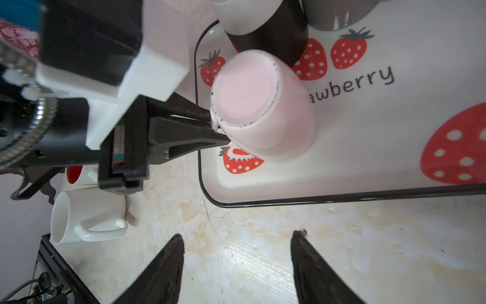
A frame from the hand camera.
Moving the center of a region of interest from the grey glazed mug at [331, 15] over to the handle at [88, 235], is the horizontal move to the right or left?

Left

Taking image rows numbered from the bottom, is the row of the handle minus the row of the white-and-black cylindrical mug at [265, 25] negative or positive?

Negative

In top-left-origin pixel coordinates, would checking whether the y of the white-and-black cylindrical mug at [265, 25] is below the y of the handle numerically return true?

Yes

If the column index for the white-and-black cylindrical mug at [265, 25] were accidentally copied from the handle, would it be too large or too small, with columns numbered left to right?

Too small

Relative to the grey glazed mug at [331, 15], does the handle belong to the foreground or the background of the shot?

The background

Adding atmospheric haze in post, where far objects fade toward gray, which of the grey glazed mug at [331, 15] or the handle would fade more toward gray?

The handle

